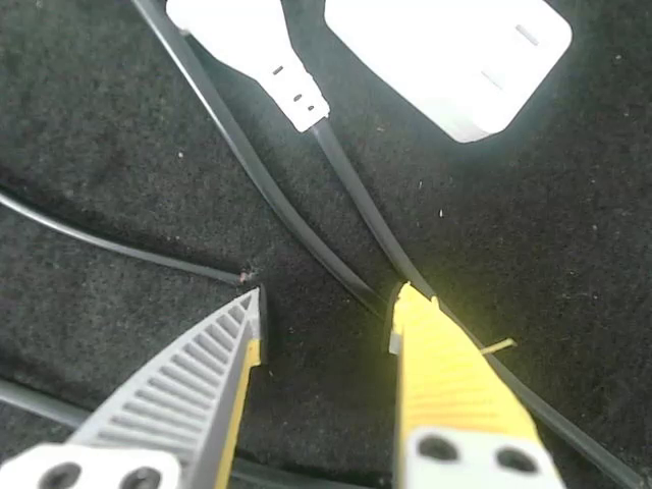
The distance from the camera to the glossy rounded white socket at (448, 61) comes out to 9.5cm.
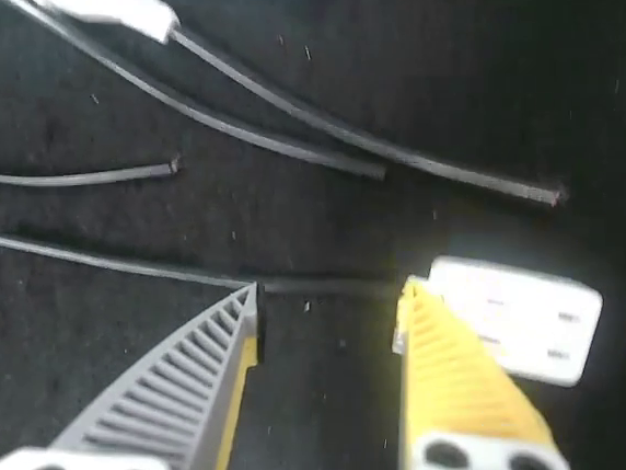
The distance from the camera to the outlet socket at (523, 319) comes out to 15.0cm.
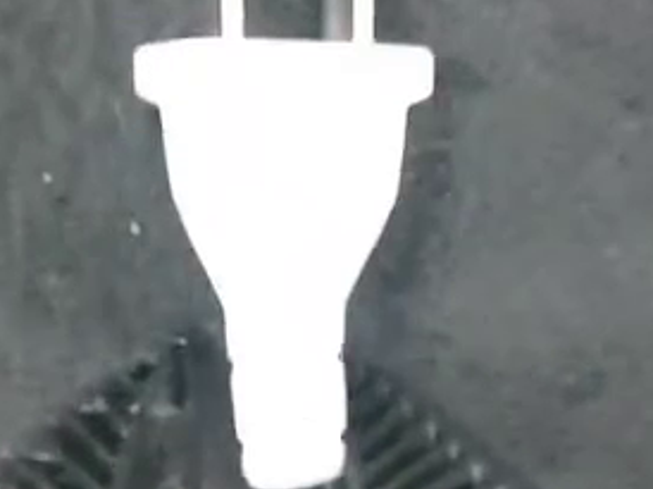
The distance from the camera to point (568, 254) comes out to 11.3cm.
